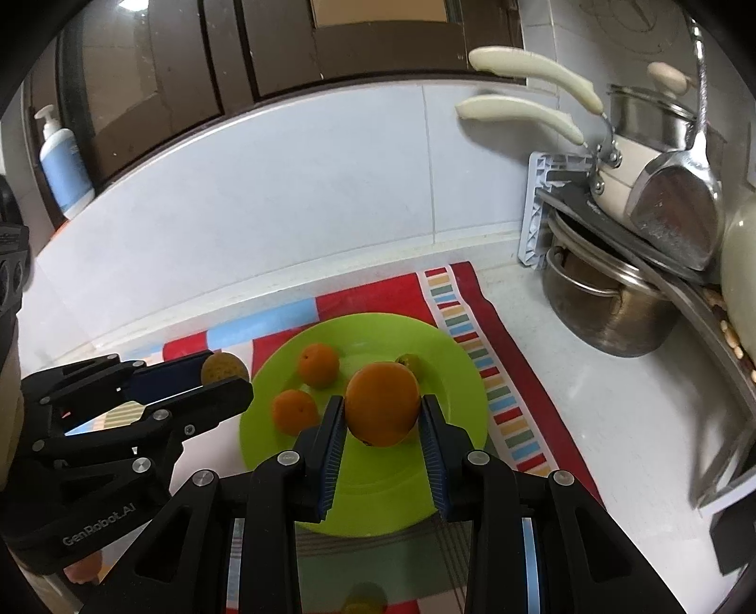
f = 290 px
When the lime-green plate at (382, 487) is moved to the speckled brown-yellow fruit at (221, 365), is the motion up or down in the image?
=> up
To get to the speckled brown-yellow fruit at (221, 365) in this view, which way must the lime-green plate at (382, 487) slide, left or right?
=> left
Tell me whether the orange at (382, 399) is left or right of the speckled brown-yellow fruit at (221, 365) in the image.
=> right
is the orange at (382, 399) less than 1.8 cm across
=> No.
The orange at (382, 399) is fixed in place. Closer to the camera or farther from it: which way does the lime-green plate at (382, 487) have to go to reach it?
=> closer
